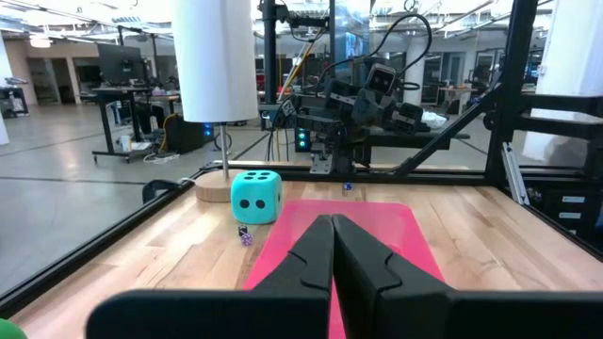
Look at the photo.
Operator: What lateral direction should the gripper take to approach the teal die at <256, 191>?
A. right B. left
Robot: B. left
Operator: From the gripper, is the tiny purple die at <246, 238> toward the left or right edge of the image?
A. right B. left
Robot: B. left
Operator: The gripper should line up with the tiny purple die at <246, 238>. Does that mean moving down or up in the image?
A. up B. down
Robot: B. down
